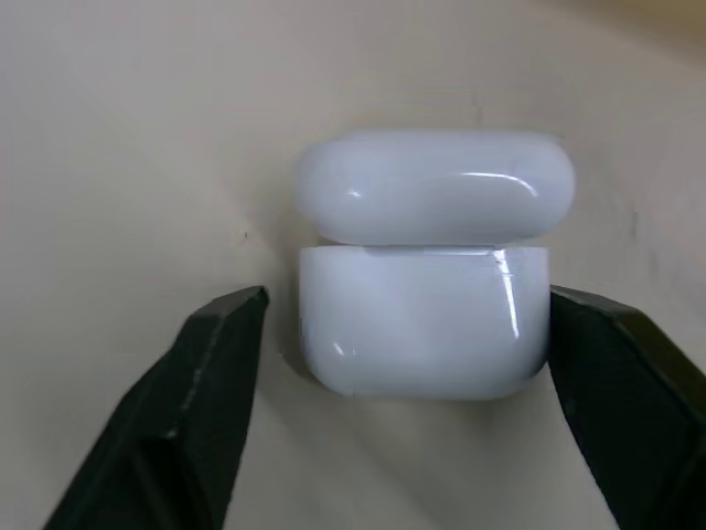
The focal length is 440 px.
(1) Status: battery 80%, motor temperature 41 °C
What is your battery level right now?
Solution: 80%
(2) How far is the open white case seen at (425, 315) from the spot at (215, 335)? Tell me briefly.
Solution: Best guess: 1.5 inches.
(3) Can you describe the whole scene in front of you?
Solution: A white, rounded case that looks like an earbud case is between my two black gripper fingers, with its lid sitting a little to one side of its base. Behind it is a pale, off-white surface with a few faint marks. Nothing else is in view.
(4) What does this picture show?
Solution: A small white case with a rounded lid sits between two black gripper fingers, over a pale surface.
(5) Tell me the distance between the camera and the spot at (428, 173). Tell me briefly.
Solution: Around 3.0 inches.
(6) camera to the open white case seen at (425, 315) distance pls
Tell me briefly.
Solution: I'd say 3.2 inches.
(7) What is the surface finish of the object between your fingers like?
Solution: Plain, smooth and glossy
